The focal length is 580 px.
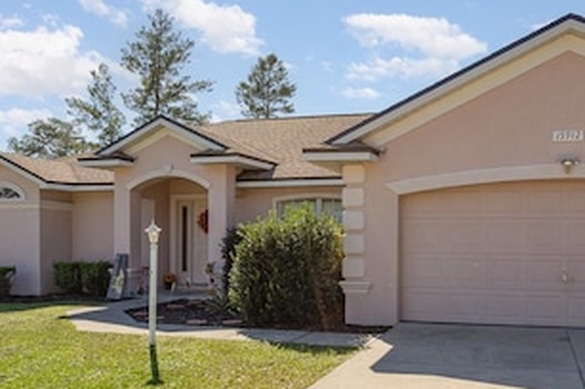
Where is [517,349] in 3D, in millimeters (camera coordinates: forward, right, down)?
(7969, 3260, 2254)

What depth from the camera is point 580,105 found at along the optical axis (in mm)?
9292

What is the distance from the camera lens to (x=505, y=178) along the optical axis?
968 centimetres

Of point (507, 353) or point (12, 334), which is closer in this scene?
point (507, 353)

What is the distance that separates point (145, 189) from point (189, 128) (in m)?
2.53

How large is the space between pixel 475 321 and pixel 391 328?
1536 mm

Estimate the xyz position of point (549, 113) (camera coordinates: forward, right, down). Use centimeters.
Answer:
(947, 436, -137)

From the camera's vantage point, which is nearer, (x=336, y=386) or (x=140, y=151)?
(x=336, y=386)

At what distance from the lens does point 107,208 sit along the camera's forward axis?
1811 centimetres

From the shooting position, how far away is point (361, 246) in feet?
35.0

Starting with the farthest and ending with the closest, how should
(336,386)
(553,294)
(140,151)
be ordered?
(140,151) → (553,294) → (336,386)

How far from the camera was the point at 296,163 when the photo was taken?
52.6ft

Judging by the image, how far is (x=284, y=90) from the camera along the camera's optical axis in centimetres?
3909

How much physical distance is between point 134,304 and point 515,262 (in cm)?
922

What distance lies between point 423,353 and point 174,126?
9601mm

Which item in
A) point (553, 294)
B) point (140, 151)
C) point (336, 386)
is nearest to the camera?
point (336, 386)

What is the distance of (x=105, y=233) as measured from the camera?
59.3 ft

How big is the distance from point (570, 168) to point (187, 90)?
3075 cm

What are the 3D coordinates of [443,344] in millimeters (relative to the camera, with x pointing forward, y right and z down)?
(8598, 2316, 2301)

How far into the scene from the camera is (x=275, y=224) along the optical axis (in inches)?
433

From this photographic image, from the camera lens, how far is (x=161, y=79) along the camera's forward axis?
37.3 metres

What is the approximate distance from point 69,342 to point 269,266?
3.44 meters

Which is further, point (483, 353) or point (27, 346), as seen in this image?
point (27, 346)
